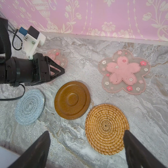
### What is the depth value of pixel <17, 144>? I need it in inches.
10.7 in.

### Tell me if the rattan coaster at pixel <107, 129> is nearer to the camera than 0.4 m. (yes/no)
Yes.

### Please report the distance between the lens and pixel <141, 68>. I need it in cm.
28.1 cm.

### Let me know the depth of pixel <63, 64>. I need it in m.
0.358 m.

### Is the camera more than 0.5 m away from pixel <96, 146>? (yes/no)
No.

